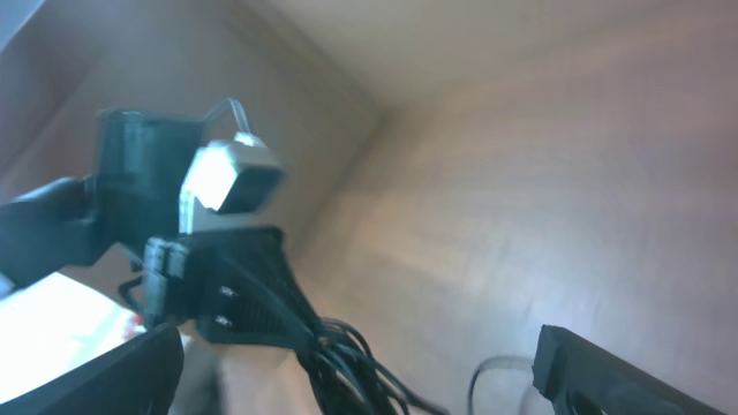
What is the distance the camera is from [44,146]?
78.5cm

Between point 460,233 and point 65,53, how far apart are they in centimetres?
89.3

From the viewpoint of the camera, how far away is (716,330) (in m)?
0.23

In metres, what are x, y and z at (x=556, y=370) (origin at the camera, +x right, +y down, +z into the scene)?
(0.045, 0.039, 0.088)

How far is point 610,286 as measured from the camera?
0.963ft

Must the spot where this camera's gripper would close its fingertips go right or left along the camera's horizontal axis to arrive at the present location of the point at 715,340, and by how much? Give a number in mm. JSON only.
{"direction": "right", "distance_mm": 215}

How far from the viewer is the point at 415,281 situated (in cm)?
49.4

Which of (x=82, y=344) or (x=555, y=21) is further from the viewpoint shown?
(x=82, y=344)

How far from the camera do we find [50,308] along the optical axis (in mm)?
1988

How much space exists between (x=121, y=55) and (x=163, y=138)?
73.6cm

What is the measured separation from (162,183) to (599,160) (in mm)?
398

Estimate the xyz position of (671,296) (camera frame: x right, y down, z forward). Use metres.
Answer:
(0.213, 0.063, 0.258)

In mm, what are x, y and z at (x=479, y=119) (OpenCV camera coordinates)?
(186, -143, 610)

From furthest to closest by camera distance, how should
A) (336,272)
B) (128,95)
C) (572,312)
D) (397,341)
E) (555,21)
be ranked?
(128,95) > (336,272) > (555,21) > (397,341) > (572,312)

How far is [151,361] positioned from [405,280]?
1.477 ft

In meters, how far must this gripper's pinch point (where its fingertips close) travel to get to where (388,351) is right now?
0.39

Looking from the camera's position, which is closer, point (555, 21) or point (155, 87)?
point (555, 21)

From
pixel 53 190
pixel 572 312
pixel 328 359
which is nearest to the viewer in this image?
pixel 328 359

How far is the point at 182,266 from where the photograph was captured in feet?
0.72

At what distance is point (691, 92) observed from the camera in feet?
1.11

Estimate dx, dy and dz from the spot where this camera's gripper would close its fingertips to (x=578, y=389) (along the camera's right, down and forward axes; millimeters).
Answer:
(46, 5, -15)

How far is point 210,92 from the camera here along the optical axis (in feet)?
2.92

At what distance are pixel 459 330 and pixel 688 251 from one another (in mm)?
206

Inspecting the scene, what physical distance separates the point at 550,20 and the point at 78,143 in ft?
3.08

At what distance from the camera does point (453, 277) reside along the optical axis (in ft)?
1.45

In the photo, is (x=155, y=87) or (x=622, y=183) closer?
(x=622, y=183)

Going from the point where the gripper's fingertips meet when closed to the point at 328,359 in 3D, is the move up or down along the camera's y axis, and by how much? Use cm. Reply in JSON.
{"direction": "down", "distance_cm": 4.9}
